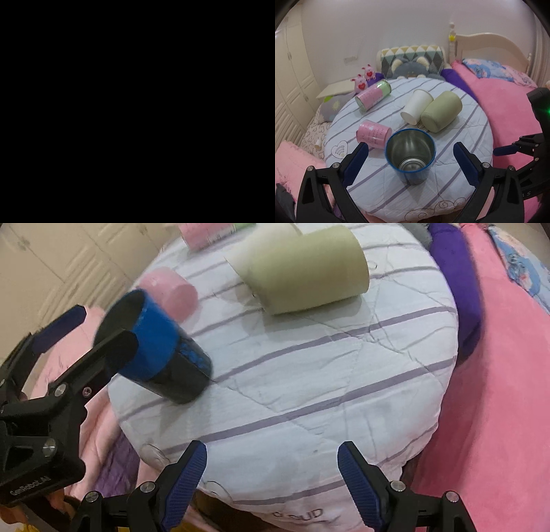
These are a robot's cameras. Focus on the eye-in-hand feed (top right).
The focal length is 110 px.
Of the paper cup near (416, 106) and the small cup near (374, 133), is the latter farther from the camera? Answer: Nope.
Of the can near (372, 97) and the surface at (425, 121), is the latter farther from the camera? Answer: Nope.
Of the quilt near (464, 137) and the metal cup near (410, 154), is the latter farther from the camera? Answer: Nope.
